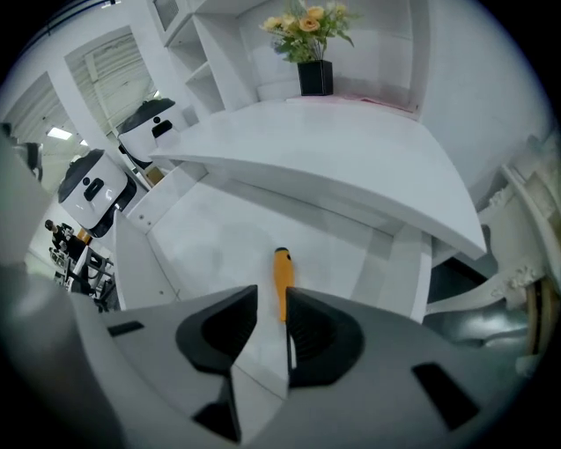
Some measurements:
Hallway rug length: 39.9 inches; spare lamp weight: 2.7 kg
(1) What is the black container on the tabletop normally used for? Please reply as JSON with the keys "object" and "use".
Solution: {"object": "vase", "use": "holding flowers"}
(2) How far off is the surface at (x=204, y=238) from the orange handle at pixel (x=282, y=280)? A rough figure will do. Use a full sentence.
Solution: The estimated distance from the surface at (x=204, y=238) to the orange handle at pixel (x=282, y=280) is 7 inches.
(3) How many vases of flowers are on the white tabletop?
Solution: One
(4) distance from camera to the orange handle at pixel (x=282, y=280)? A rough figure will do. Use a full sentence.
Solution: The orange handle at pixel (x=282, y=280) is at a depth of 7 inches.
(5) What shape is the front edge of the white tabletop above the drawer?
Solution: Curved
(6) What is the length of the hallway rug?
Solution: 39.9 inches
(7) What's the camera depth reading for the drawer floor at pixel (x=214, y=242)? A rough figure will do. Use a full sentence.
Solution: Judging by eye, the drawer floor at pixel (x=214, y=242) is 10 inches from the camera.
